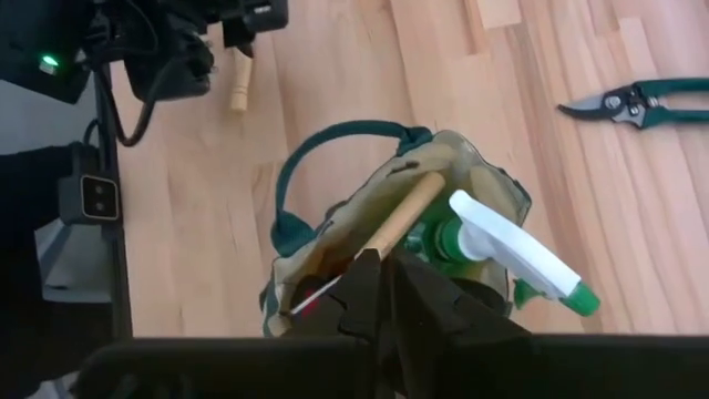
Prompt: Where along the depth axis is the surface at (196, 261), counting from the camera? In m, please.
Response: 0.384

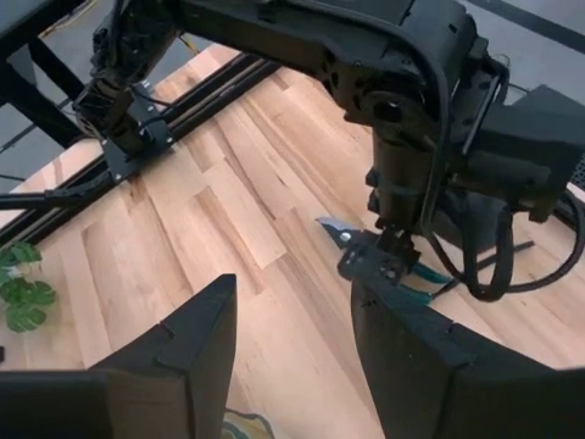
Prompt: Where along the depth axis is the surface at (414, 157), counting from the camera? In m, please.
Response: 0.291

